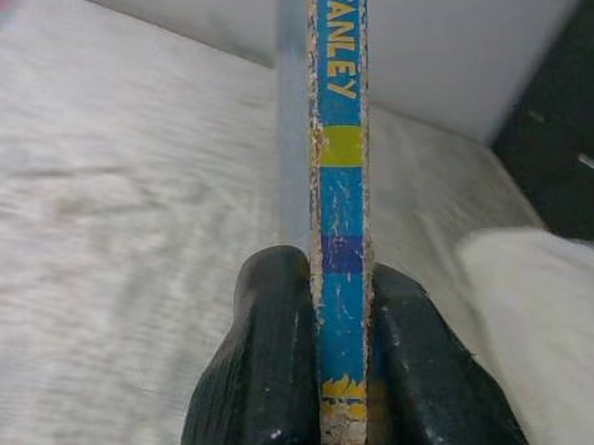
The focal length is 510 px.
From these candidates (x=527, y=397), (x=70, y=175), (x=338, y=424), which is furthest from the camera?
(x=70, y=175)

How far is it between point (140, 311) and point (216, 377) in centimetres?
48.3

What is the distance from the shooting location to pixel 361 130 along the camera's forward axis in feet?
0.268

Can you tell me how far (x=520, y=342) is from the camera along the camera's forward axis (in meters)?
0.626

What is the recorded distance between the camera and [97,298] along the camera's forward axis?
51.5cm

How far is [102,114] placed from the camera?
0.839 m

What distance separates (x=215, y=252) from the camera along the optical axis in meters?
0.643

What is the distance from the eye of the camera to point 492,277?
735 mm

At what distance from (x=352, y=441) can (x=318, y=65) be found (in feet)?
0.194

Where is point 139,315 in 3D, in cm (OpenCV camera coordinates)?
(-16.1, 9.6, 51.4)

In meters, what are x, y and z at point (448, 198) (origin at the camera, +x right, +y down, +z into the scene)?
(0.310, -0.047, 1.045)

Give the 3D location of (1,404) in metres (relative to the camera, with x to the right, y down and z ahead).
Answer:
(-0.233, 0.144, 0.391)

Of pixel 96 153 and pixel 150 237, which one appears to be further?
pixel 96 153

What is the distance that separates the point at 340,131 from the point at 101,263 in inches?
20.80

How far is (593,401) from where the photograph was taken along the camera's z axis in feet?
1.688

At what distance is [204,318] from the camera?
542mm

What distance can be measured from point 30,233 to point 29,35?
61.1 centimetres

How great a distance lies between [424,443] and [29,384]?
441 millimetres

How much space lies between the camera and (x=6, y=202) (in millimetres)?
589

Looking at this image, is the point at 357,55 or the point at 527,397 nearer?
the point at 357,55

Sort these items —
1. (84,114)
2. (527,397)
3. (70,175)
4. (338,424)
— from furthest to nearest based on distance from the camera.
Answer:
1. (84,114)
2. (70,175)
3. (527,397)
4. (338,424)

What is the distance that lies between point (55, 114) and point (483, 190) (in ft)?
2.882

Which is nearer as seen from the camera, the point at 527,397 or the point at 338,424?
the point at 338,424
